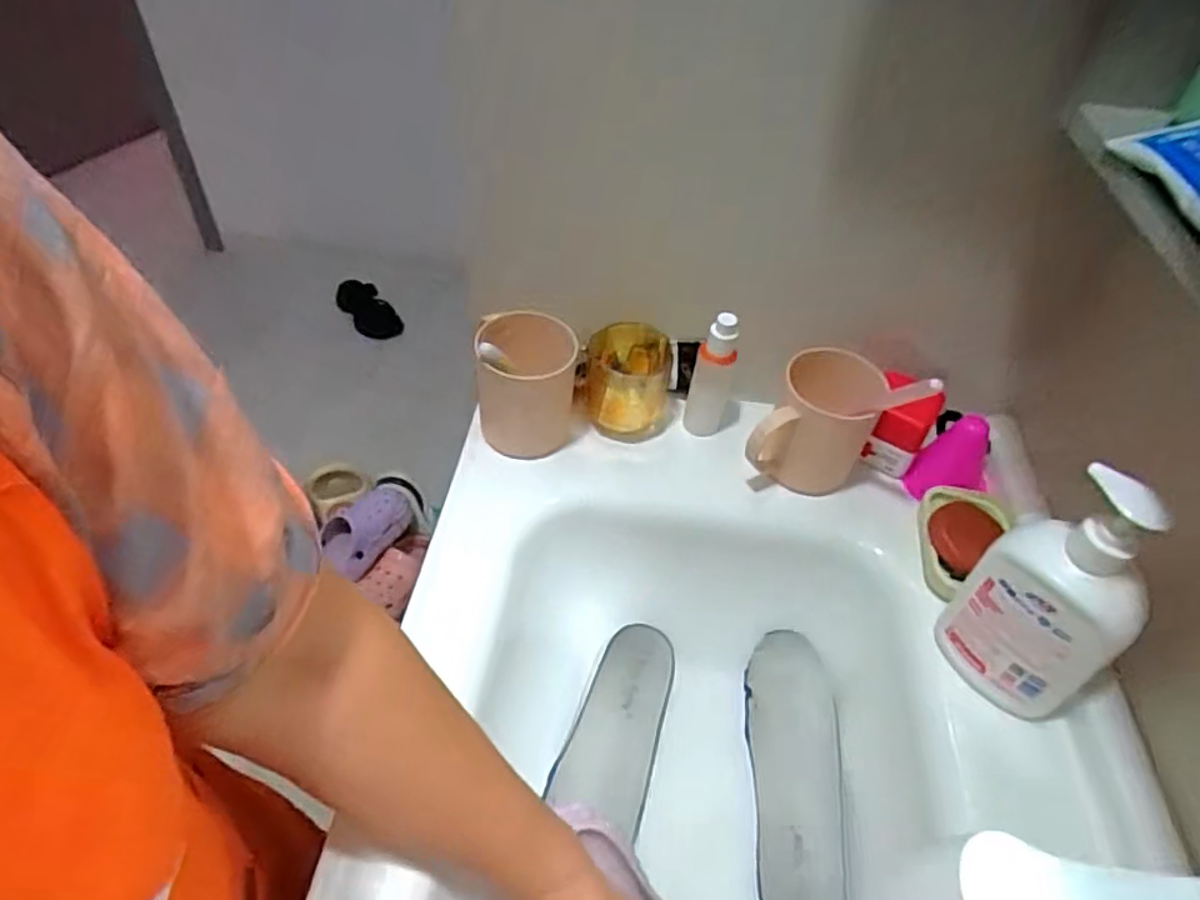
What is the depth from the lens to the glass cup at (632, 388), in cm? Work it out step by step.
Opposite edges: (627, 321), (627, 440)
Real size across the line of sight ≈ 11.7 cm
Size in the image = 440 − 321 = 119 px
Focal length ≈ 720 px
Depth = focal length × real size ÷ size in the image = 720 × 11.7 ÷ 119 = 70.8 cm
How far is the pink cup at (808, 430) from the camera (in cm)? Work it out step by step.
Opposite edges: (855, 352), (783, 487)
Real size across the line of sight ≈ 13.6 cm
Size in the image = √((855 − 783)² + (487 − 352)²) = 153 px
Depth = focal length × real size ÷ size in the image = 720 × 13.6 ÷ 153 = 64.0 cm
